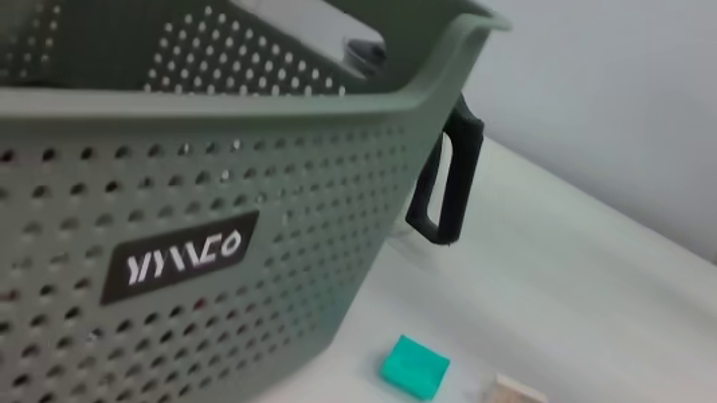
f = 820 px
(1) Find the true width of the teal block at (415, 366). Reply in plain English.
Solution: The teal block at (415, 366): about 3.2 cm.
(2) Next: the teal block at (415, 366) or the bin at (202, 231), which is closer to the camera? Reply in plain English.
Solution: Going with the bin.
